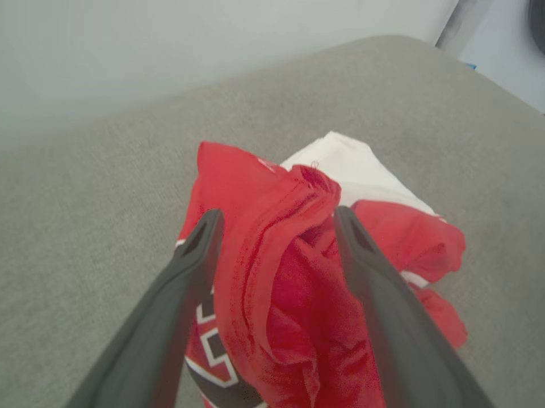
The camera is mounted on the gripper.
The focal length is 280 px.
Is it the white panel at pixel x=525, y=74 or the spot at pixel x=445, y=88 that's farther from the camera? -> white panel at pixel x=525, y=74
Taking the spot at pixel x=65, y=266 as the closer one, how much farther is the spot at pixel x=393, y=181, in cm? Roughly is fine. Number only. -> 6
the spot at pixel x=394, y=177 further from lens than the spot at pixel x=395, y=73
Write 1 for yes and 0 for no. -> 0
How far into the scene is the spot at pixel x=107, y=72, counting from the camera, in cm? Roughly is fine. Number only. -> 42
